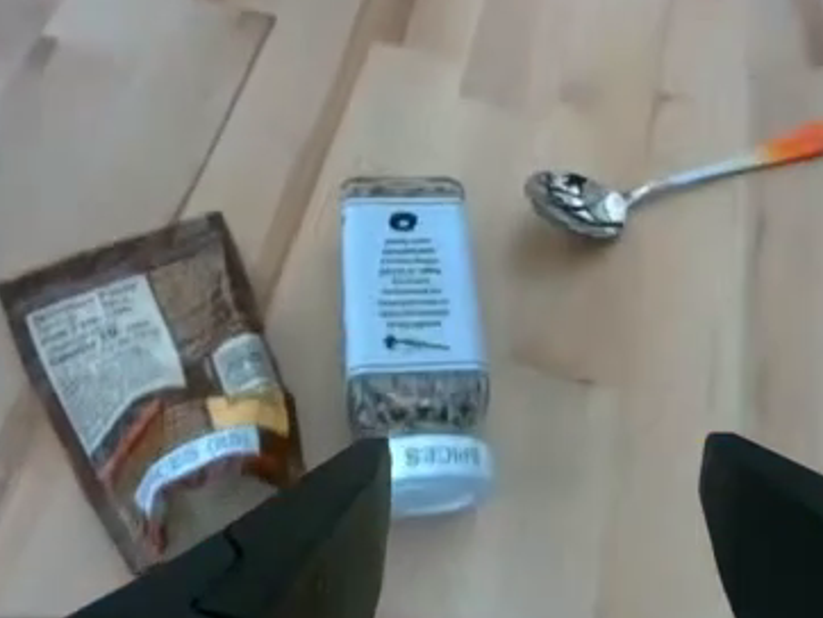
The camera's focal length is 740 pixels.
Sweeping your eyes across this photo in one direction, from which side, right or left, should you start so that the brown snack packet near <130, 316> is seen before the spice jar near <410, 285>?
1. left 2. right
1.
Suppose a caption reads 'the brown snack packet near <130, 316> appears on the right side of the spice jar'. Is the caption correct?
1. no 2. yes
1.
